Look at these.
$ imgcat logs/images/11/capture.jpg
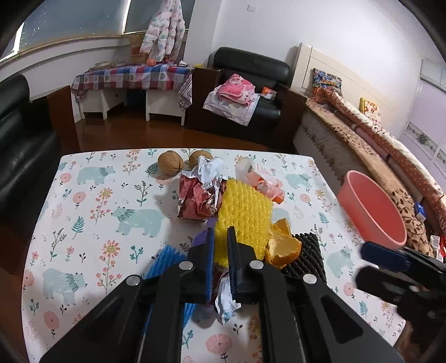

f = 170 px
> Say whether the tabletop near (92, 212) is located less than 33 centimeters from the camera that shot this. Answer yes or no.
yes
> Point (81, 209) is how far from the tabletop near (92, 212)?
2.0 centimeters
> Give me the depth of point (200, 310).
12.8 centimeters
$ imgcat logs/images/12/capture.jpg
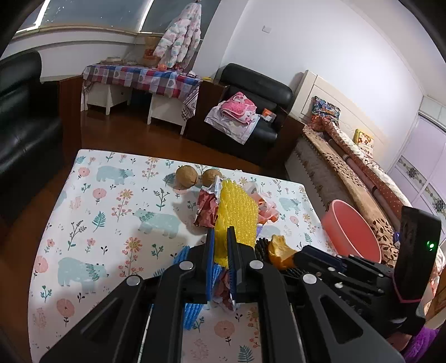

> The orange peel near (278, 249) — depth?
20.8 centimeters
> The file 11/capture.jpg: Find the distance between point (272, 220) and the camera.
22.4 centimeters
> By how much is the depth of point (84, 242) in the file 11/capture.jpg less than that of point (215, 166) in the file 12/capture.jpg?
115.6 centimeters
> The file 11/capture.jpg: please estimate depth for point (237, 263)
8.1 centimeters
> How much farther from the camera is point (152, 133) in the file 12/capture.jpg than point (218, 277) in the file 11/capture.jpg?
122.3 centimeters
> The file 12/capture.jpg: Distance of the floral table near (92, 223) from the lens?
17.2 centimeters
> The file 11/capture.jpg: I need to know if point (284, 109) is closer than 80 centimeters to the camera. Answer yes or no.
no
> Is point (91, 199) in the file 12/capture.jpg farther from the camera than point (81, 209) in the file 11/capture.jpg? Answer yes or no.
yes
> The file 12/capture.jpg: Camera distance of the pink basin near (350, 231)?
41.5 centimeters
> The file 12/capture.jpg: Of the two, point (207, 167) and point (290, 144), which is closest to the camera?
point (207, 167)
